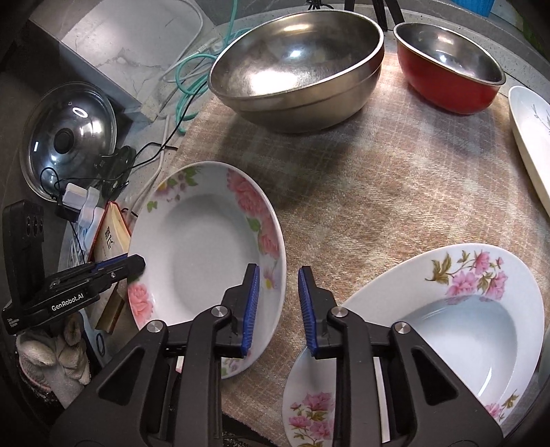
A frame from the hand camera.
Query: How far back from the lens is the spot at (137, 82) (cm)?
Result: 30.6 centimeters
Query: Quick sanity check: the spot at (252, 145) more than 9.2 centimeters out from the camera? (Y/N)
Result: Y
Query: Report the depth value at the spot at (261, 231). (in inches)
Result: 5.5 inches
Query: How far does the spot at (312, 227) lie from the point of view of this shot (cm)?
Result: 15.0 centimeters
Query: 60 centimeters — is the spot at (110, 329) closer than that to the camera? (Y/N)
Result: Y
